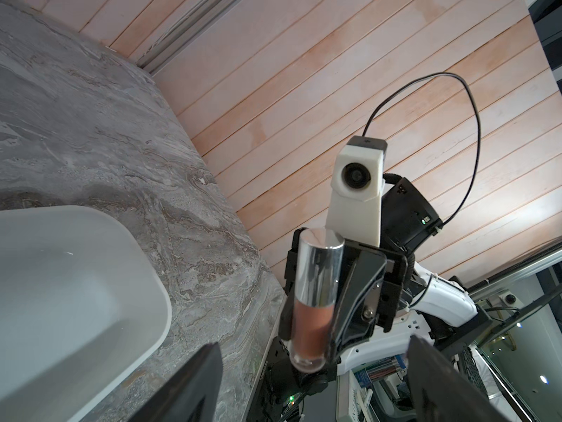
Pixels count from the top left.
Is the Euclidean distance from the gripper fingertips to the lipstick at (313, 303) greater than 0.6 in?
a: No
b: Yes
=> b
Would a person carrying the lipstick at (313, 303) over to the storage box at (74, 292) have to move it toward the right or the left side of the photo?
a: right
b: left
=> b
Does moving the gripper forward 3 in result in the fingertips stopping short of the storage box at (74, 292)?
a: Yes
b: No
=> a
